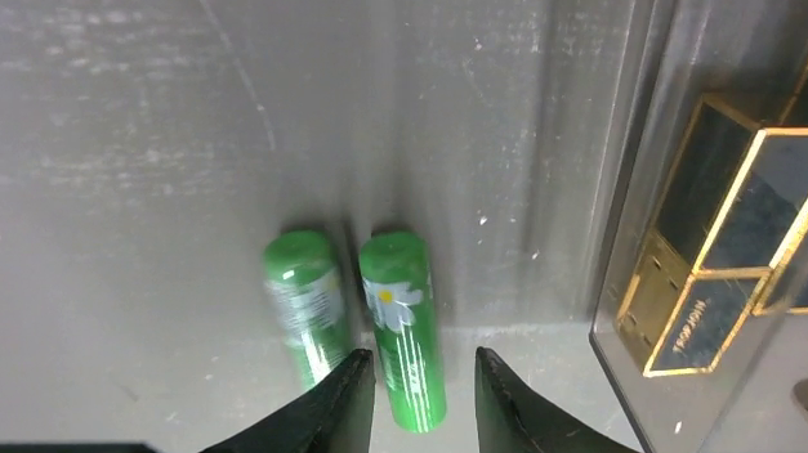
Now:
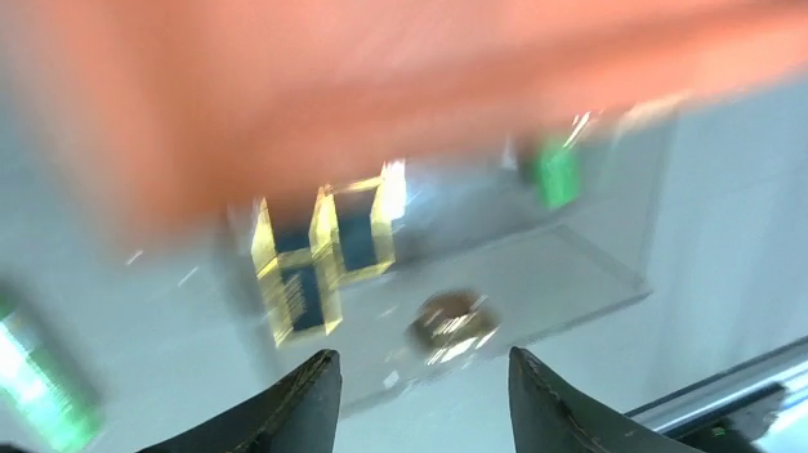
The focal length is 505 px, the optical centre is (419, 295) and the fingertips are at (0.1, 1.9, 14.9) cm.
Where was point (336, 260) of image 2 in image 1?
[766, 291]
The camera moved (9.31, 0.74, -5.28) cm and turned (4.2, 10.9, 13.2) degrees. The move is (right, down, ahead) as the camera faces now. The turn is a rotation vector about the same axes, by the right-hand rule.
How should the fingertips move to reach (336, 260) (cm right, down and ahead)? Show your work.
In image 1: (766, 291)
Lens distortion: small
Corrected for the turn = (766, 291) rotated by (-4.2, -10.9, -13.2) degrees = (635, 266)
Parallax in x = 635 − 336 = 299 px
Pixels from centre = 635 − 419 = 216 px
Depth = (focal length × move right − pixels from centre × move ahead) ÷ parallax = (505 × 9.31 − 216 × (-5.28)) ÷ 299 = (4701.55 − (-1140.48)) ÷ 299 = 5842.03 ÷ 299 = 19.5 cm
Right of the camera = (x − centre x) × depth ÷ focal length = (336 − 419) × 19.5 ÷ 505 = -3.2 cm
Down from the camera = (y − centre y) × depth ÷ focal length = (260 − 295) × 19.5 ÷ 505 = -1.4 cm
From the fingertips = (right, down, depth) − fingertips = (-3.2, -1.4, 19.5) − (0.1, 1.9, 14.9) = (-3.3, -3.3, 4.6) cm
Between the fingers? no
